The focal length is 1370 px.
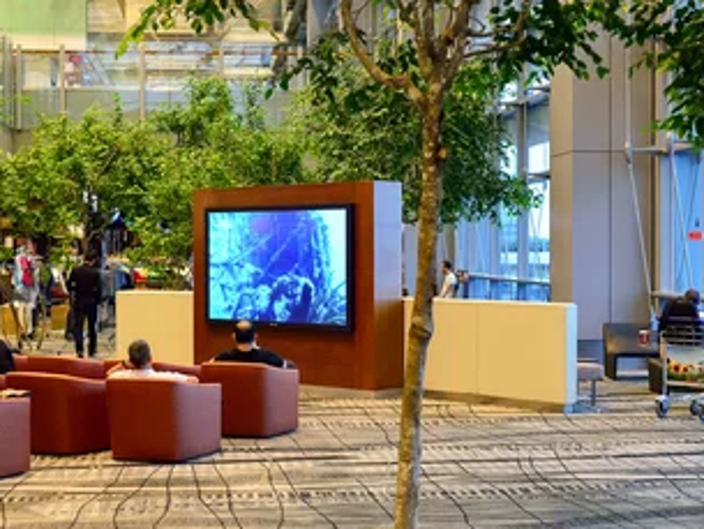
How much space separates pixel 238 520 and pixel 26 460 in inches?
96.0

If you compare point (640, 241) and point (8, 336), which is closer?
point (640, 241)

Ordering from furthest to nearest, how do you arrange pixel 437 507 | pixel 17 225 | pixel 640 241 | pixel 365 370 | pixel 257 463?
pixel 17 225, pixel 640 241, pixel 365 370, pixel 257 463, pixel 437 507

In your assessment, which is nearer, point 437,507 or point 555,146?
point 437,507

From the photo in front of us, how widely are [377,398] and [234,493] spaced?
5.84m

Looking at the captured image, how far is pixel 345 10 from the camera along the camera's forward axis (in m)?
6.31

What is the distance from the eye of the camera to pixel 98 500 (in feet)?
28.4

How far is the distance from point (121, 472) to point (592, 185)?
34.2 ft

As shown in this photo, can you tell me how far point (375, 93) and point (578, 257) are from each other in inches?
464

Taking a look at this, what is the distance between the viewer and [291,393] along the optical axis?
1196 cm

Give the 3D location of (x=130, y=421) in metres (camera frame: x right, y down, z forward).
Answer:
(-1.66, 1.17, 10.25)

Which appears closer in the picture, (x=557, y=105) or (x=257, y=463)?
(x=257, y=463)

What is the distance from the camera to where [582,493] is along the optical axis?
29.3 ft

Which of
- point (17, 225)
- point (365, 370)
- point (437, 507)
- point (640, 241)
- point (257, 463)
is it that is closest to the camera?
point (437, 507)

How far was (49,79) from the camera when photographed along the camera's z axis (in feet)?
123

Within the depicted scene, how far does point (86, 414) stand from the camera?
10663 millimetres

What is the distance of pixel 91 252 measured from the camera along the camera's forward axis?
2411 centimetres

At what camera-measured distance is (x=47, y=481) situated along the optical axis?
30.8 ft

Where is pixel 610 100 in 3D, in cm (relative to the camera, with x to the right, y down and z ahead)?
(351, -222, 1870)

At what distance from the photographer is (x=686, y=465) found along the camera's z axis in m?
10.1

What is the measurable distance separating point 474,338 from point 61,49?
25.2 metres

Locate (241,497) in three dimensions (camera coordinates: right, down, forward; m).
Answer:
(-0.71, 1.49, 8.73)

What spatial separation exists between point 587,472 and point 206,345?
24.7 ft
